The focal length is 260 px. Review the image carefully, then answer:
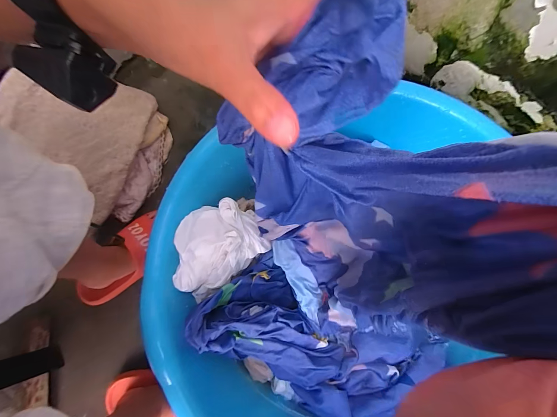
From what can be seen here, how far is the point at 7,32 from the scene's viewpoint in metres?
0.199

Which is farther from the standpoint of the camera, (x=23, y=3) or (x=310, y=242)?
(x=310, y=242)

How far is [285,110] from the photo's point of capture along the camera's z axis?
0.387 feet

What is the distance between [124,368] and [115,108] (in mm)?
484

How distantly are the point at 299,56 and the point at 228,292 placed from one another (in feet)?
1.014

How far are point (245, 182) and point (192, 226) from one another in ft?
0.435

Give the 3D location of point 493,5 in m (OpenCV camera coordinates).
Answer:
(0.335, -0.317, 0.409)

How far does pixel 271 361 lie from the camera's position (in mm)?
376

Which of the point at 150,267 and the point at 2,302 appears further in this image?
the point at 150,267

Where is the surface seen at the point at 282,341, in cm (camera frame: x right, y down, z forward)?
(0.5, 19.4, 38.1)

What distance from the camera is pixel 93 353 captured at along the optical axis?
0.495 m

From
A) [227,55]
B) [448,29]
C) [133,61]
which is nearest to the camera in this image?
[227,55]

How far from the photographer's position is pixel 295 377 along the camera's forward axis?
391 mm

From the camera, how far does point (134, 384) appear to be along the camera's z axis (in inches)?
17.86

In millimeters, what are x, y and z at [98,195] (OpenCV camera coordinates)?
(-338, -25, 491)

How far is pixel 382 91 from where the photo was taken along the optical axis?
6.11 inches

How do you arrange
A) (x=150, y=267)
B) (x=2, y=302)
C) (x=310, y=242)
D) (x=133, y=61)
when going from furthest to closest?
(x=133, y=61)
(x=150, y=267)
(x=310, y=242)
(x=2, y=302)

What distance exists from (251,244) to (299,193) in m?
0.148

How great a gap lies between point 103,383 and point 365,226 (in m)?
0.556

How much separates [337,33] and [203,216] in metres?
0.294

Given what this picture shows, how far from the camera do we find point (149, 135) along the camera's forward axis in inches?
21.59

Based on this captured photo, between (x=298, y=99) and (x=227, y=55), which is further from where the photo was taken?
(x=298, y=99)

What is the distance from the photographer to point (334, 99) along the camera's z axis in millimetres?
169
